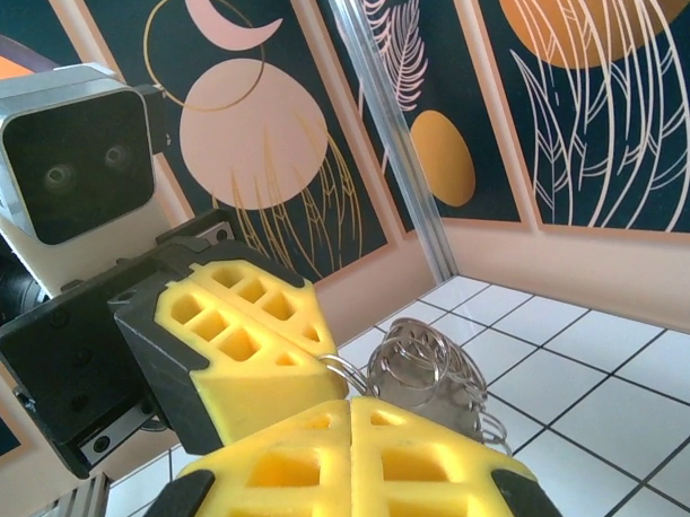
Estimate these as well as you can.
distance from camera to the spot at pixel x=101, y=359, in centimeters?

about 15 cm

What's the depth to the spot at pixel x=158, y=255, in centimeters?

about 16 cm

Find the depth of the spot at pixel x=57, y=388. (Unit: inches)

about 6 in

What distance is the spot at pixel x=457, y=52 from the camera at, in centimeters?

about 64 cm

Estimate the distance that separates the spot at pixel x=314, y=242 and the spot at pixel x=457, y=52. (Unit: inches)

about 16 in

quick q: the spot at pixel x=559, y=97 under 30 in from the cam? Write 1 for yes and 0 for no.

1

